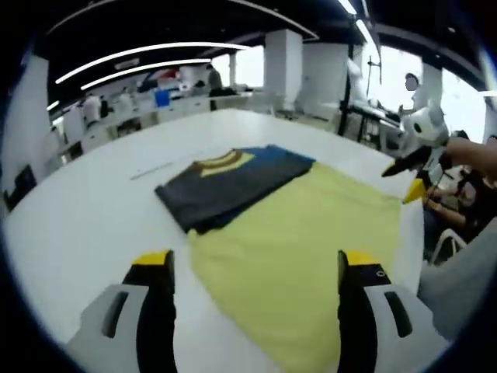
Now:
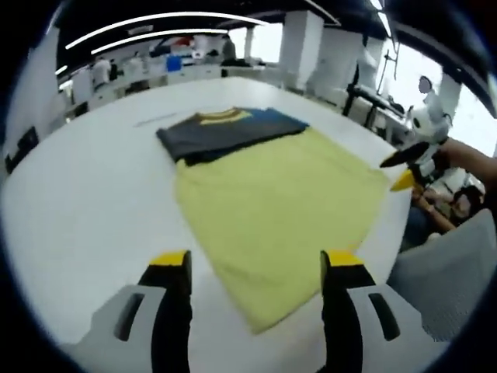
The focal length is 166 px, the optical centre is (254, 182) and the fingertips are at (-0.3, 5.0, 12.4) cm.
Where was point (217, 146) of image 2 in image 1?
[226, 207]
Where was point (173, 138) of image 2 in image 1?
[176, 199]
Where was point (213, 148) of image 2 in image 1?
[222, 210]
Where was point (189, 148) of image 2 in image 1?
[197, 214]
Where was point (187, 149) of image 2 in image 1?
[195, 215]
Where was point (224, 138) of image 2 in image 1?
[231, 194]
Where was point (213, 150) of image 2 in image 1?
[224, 212]
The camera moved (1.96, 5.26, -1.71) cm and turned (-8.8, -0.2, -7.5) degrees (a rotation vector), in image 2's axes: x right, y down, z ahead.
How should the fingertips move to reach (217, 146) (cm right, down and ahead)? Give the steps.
Match in image 1: (226, 207)
Lens distortion: small
Without the rotation = (226, 207) rotated by (8.8, 0.2, 7.5) degrees = (226, 178)
Disparity in y = 178 - 146 = 32 px
Pixels from centre = 178 - 182 = -4 px
Depth = (focal length · move down - pixels from centre · move ahead) / disparity = (166 · 5.26 - (-4) · (-1.71)) / 32 = (873.16 - 6.84) / 32 = 866.32 / 32 = 27.1 cm
Right of the camera ≈ -6.4 cm
Down from the camera ≈ -6.2 cm
From the fingertips = (right, down, depth) - fingertips = (-6.4, -6.2, 27.1) - (-0.3, 5.0, 12.4) = (-6.1, -11.2, 14.7) cm
Would closing now pinch that exact spot? no
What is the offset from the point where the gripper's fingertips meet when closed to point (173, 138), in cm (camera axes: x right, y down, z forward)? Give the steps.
Match in image 1: (176, 199)
Lens distortion: too large to triangulate
Depth ≈ 28.4 cm
Right of the camera ≈ -15.7 cm
Down from the camera ≈ -8.5 cm
From the fingertips = (right, down, depth) - fingertips = (-15.7, -8.5, 28.4) - (-0.3, 5.0, 12.4) = (-15.4, -13.5, 16.0) cm
Would closing now pinch that exact spot? no
